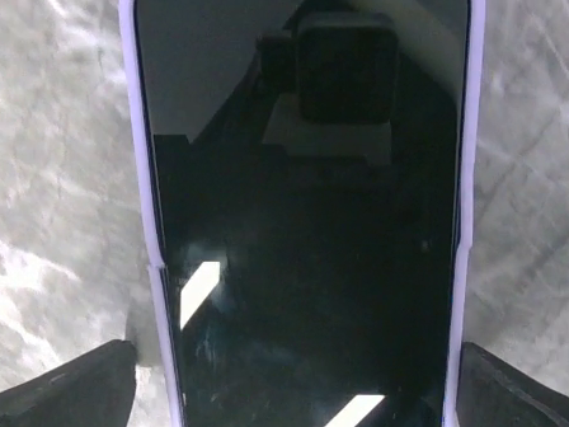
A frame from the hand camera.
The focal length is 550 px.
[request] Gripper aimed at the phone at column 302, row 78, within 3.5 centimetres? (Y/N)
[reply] N
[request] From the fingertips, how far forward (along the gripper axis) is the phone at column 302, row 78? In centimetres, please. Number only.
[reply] 2.9
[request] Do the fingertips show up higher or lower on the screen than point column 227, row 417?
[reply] higher
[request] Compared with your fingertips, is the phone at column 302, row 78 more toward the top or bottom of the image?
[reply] top
